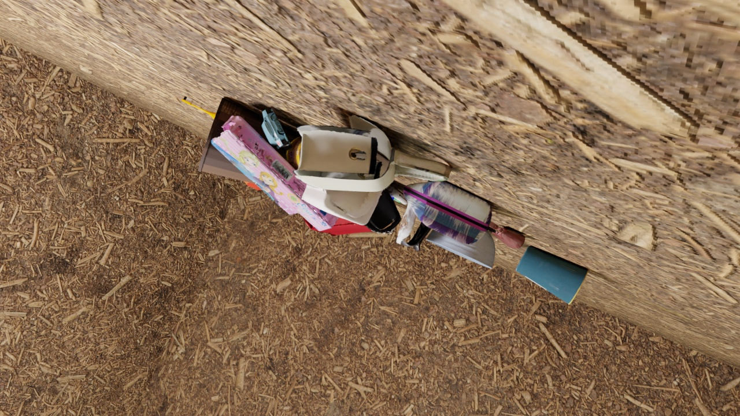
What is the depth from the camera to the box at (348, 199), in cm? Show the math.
Edge pixels: (305, 182), (376, 207)
True size across the view ≈ 10.5 cm
Apparent size = √((376 − 305)² + (207 − 182)²) = 75 px
Focal length ≈ 530 px
Depth = focal length × true size ÷ apparent size = 530 × 10.5 ÷ 75 = 74.2 cm
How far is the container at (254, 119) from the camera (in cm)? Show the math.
Edge pixels: (217, 108), (299, 136)
True size across the view ≈ 15.1 cm
Apparent size = √((299 − 217)² + (136 − 108)²) = 87 px
Depth = focal length × true size ÷ apparent size = 530 × 15.1 ÷ 87 = 92.0 cm
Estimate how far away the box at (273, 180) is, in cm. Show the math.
Edge pixels: (222, 126), (328, 229)
True size across the view ≈ 23.4 cm
Apparent size = √((328 − 222)² + (229 − 126)²) = 148 px
Depth = focal length × true size ÷ apparent size = 530 × 23.4 ÷ 148 = 83.8 cm
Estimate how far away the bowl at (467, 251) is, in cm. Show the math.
Edge pixels: (429, 232), (494, 259)
True size across the view ≈ 14.8 cm
Apparent size = √((494 − 429)² + (259 − 232)²) = 70 px
Depth = focal length × true size ÷ apparent size = 530 × 14.8 ÷ 70 = 112.1 cm
